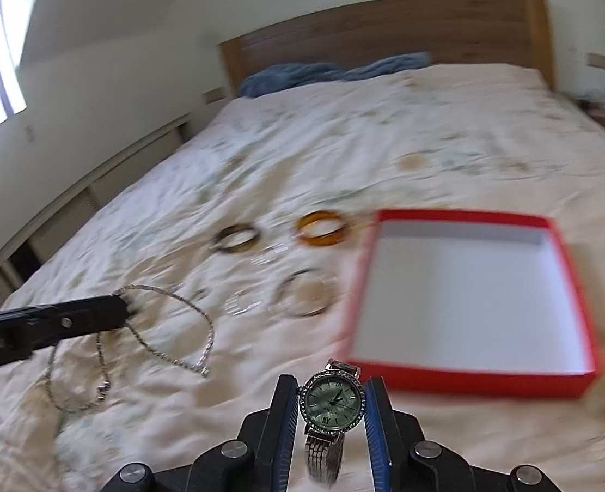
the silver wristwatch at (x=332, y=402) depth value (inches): 4
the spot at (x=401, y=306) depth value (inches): 12
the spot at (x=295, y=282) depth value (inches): 15
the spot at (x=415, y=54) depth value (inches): 51
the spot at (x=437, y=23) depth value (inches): 53
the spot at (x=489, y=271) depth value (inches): 12
